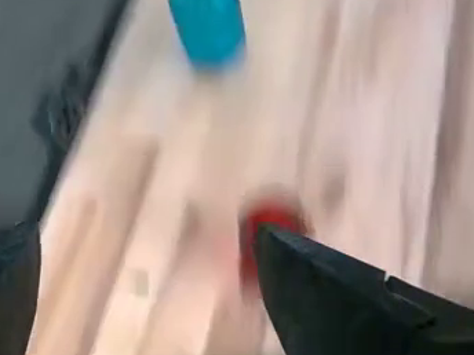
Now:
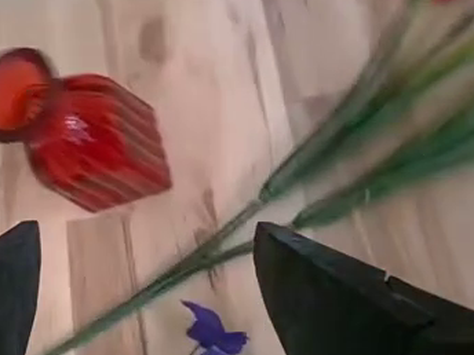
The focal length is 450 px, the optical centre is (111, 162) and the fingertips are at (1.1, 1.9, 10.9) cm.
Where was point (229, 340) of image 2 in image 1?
out of view
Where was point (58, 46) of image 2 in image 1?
[257, 160]
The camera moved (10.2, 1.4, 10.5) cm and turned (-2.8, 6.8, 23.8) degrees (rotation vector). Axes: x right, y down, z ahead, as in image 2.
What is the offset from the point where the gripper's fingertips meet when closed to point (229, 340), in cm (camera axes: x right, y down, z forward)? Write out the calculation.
In image 1: out of view, so can't triangulate
Estimated depth ≈ 21.5 cm
Right of the camera = (x − centre x) × depth ÷ focal length = (229 − 111) × 21.5 ÷ 450 = 5.6 cm
Down from the camera = (y − centre y) × depth ÷ focal length = (340 − 162) × 21.5 ÷ 450 = 8.5 cm
Offset = (right, down, depth) − fingertips = (5.6, 8.5, 21.5) − (1.1, 1.9, 10.9) = (4.5, 6.6, 10.6) cm
Between the fingers? no
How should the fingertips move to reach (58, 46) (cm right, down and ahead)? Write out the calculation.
In image 1: (257, 160)
Lens distortion: small
With the camera's turn undone = (257, 160) rotated by (2.8, -6.8, -23.8) degrees = (185, 92)
Parallax in x = 185 − 58 = 127 px
Pixels from centre = 185 − 111 = 74 px
Depth = (focal length × move right − pixels from centre × move ahead) ÷ parallax = (450 × 10.2 − 74 × 10.5) ÷ 127 = (4590 − 777) ÷ 127 = 3813 ÷ 127 = 30.0 cm
Right of the camera = (x − centre x) × depth ÷ focal length = (58 − 111) × 30.0 ÷ 450 = -3.5 cm
Down from the camera = (y − centre y) × depth ÷ focal length = (46 − 162) × 30.0 ÷ 450 = -7.7 cm
Offset = (right, down, depth) − fingertips = (-3.5, -7.7, 30.0) − (1.1, 1.9, 10.9) = (-4.6, -9.6, 19.1) cm
Between the fingers? no
